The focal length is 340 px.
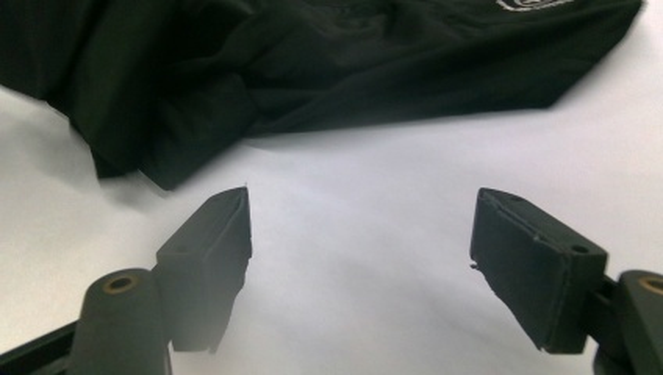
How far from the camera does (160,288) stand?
6.6 cm

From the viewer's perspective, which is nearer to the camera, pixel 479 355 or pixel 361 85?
pixel 479 355

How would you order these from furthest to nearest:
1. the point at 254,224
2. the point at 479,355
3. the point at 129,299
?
the point at 254,224 → the point at 479,355 → the point at 129,299

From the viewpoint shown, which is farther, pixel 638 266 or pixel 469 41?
pixel 469 41

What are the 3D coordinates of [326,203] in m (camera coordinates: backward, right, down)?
(-0.155, -0.002, 0.007)

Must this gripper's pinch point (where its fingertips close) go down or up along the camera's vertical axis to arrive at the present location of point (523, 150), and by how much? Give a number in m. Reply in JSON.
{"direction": "up", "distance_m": 0.026}

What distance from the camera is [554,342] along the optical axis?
6.9cm

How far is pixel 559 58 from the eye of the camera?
182 millimetres

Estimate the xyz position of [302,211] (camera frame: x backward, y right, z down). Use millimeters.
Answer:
(-154, -12, 11)

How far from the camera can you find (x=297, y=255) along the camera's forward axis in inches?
5.55

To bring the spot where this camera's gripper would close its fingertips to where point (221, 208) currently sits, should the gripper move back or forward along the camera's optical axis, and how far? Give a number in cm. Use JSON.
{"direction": "back", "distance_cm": 2.5}

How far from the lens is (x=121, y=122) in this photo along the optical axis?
0.162m

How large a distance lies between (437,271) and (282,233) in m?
0.066

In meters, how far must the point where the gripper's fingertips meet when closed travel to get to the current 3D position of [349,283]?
0.035

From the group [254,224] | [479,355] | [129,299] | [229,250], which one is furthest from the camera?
[254,224]

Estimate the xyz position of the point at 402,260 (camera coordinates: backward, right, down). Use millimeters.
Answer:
(-135, 29, 29)

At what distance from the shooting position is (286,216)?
15.3 centimetres

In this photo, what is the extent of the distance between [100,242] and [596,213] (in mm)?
216

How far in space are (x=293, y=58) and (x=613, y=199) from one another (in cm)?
16.1

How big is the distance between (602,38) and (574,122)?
0.195ft

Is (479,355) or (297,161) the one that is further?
(297,161)

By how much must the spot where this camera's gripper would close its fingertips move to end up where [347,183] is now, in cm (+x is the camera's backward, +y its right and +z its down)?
(-4.8, -0.1, -1.0)

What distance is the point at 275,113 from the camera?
18.1 centimetres

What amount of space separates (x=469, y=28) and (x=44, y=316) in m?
0.257

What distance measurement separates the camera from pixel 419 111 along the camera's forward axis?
18.1 centimetres

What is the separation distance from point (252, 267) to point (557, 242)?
10.8cm

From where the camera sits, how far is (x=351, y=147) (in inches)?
6.89
